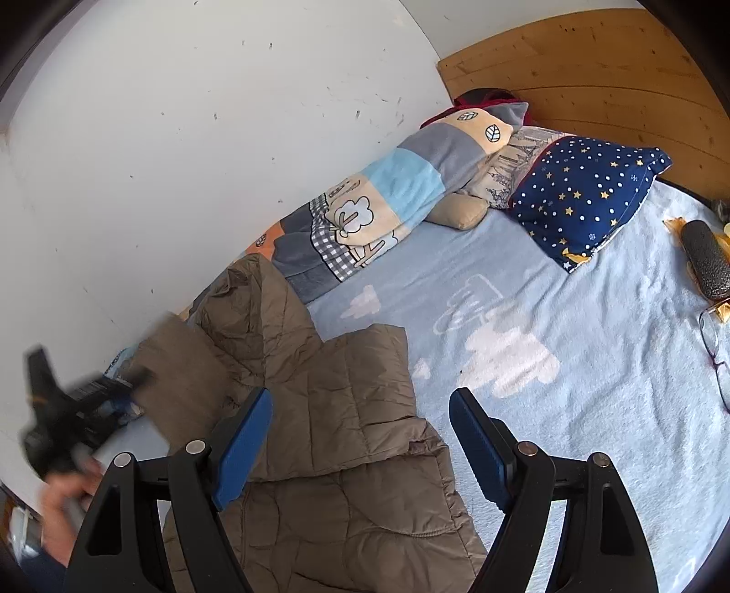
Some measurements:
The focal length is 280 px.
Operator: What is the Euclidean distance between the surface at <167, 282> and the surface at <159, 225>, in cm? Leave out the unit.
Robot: 26.0
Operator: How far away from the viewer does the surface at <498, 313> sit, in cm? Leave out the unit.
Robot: 35.7
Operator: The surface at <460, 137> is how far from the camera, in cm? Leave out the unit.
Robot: 48.9
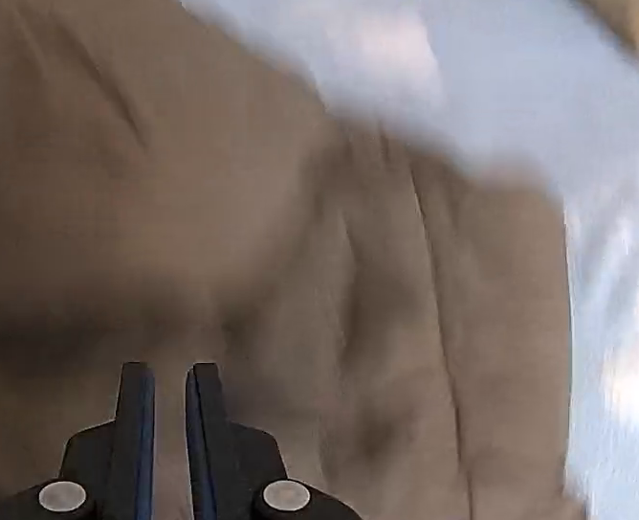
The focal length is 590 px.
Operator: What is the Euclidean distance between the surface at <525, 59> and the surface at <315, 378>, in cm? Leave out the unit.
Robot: 38.2
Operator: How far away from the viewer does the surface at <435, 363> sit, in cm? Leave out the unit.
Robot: 21.0
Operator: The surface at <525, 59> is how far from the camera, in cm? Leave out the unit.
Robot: 45.9
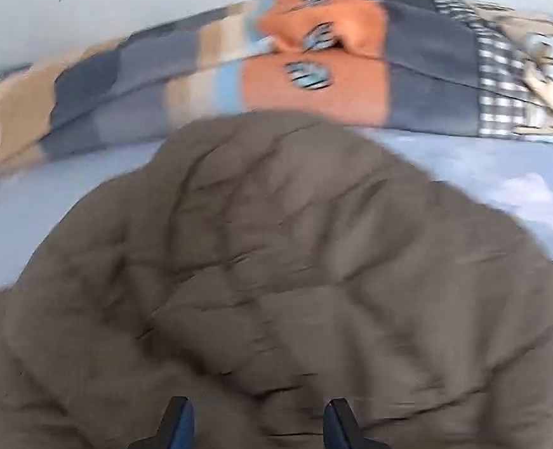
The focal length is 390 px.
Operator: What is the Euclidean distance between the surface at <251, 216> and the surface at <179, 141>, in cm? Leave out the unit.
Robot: 6.9
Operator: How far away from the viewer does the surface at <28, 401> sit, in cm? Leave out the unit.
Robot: 14.2
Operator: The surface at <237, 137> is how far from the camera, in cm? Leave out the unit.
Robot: 21.2
